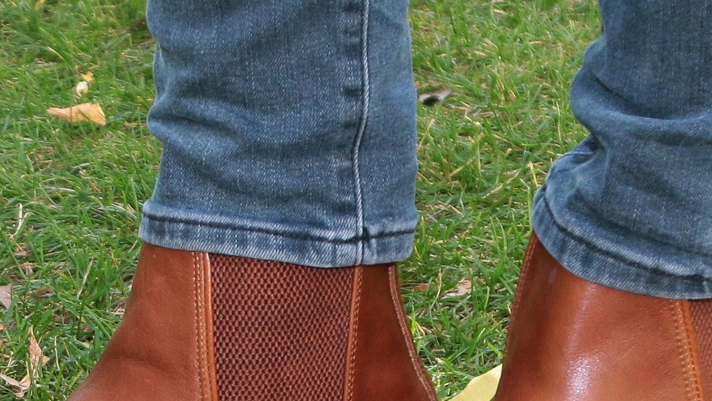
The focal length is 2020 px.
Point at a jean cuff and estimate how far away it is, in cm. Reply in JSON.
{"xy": [272, 242], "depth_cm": 76.7}
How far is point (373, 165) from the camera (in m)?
0.761
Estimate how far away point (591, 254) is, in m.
0.740
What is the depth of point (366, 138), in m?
0.754
